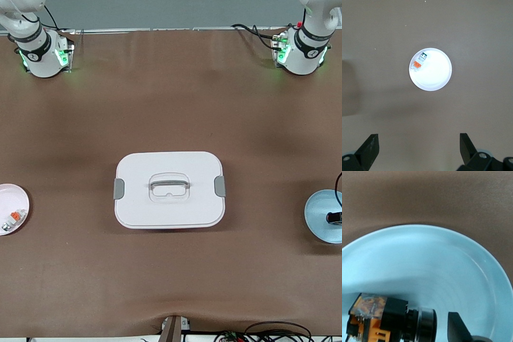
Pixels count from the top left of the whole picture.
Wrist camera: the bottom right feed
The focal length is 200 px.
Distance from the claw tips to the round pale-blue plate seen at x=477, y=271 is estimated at 8.7cm.
